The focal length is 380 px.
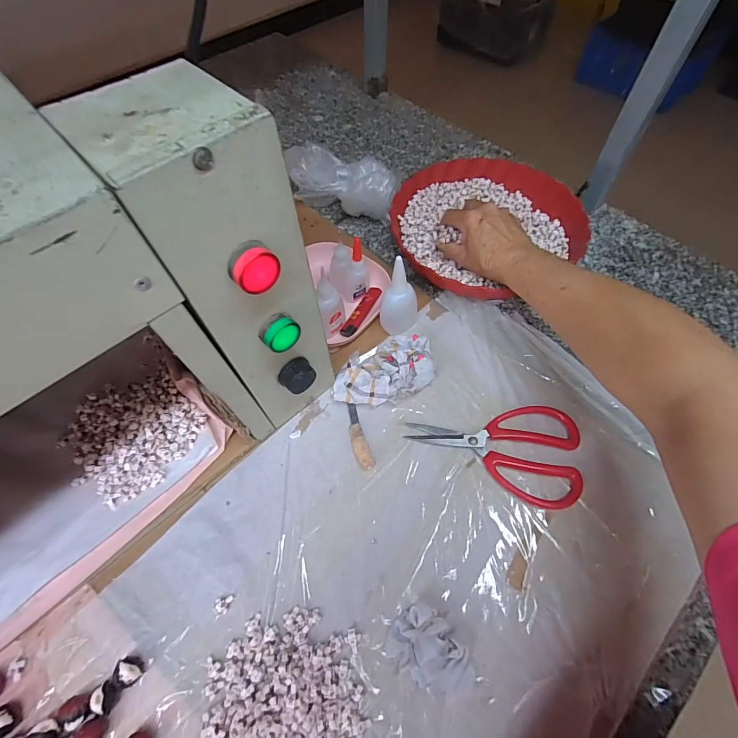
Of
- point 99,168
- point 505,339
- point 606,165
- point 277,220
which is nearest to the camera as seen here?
point 99,168

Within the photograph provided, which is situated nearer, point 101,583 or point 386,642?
point 386,642

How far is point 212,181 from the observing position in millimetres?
184

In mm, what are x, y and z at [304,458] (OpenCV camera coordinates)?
(-65, 90, 385)

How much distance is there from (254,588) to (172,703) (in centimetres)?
9.2

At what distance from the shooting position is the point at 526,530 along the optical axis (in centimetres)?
34.1

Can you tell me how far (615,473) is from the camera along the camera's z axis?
367 mm

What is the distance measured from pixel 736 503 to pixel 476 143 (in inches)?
25.78

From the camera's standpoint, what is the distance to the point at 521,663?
0.969 ft

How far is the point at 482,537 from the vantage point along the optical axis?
341 millimetres

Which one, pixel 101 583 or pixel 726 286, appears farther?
pixel 726 286

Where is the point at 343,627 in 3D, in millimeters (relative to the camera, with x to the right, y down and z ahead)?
(-21, 212, 313)

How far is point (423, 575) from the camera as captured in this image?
32.6 cm

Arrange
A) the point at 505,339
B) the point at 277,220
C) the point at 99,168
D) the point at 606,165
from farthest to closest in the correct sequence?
the point at 606,165
the point at 505,339
the point at 277,220
the point at 99,168

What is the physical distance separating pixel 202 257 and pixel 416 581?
0.298 metres

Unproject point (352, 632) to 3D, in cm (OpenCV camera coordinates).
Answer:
(-1.4, 21.4, 31.0)

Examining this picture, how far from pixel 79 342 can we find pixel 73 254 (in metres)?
0.049

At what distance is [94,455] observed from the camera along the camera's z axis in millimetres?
366

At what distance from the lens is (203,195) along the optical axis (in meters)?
0.185

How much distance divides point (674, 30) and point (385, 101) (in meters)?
0.481

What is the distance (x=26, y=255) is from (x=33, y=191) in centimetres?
2.7

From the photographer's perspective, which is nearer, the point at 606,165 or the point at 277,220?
the point at 277,220

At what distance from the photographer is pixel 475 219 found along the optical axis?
43.3cm
